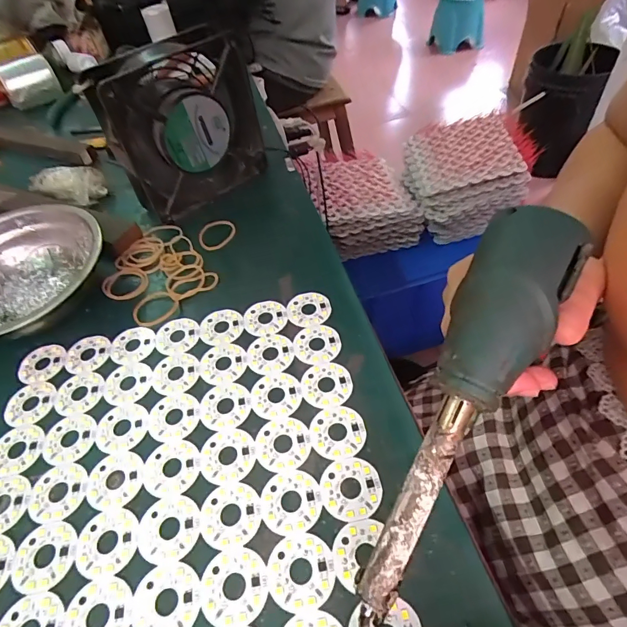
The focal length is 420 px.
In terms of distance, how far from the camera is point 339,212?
945mm

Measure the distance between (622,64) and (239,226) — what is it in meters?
1.388

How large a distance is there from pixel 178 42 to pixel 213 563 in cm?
36.1

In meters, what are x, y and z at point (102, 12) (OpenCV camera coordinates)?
(-0.347, -0.496, 0.686)

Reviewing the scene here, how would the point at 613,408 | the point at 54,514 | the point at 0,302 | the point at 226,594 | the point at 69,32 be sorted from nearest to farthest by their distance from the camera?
the point at 226,594 → the point at 54,514 → the point at 613,408 → the point at 0,302 → the point at 69,32

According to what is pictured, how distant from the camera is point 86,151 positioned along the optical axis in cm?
44.7

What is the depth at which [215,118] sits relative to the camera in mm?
345

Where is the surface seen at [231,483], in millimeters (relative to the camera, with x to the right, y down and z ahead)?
(-43, 90, 219)

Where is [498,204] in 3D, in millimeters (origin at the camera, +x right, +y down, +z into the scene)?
(426, -251, 955)

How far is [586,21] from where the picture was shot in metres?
1.456

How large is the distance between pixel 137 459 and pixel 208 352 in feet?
0.250

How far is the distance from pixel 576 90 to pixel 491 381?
5.219 feet

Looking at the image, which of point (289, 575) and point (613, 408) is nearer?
point (289, 575)

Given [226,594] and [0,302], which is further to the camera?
[0,302]

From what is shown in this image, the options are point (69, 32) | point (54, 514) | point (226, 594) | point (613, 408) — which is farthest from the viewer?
point (69, 32)

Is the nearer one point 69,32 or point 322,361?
point 322,361

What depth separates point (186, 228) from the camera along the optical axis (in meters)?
0.365

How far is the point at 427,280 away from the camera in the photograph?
3.147ft

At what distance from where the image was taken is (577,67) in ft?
4.738

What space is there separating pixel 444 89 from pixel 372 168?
1.915 metres

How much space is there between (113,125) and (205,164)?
0.248 ft

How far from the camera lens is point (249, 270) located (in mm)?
323

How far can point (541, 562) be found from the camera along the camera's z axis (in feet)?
0.815
